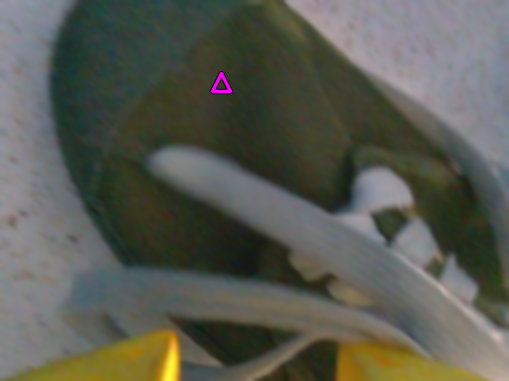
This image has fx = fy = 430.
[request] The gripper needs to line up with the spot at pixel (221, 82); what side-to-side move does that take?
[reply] 0.4 in to the left.
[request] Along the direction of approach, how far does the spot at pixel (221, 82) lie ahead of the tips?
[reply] 2.1 in.
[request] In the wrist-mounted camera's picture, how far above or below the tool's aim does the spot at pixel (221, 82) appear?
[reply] 1.9 in up.
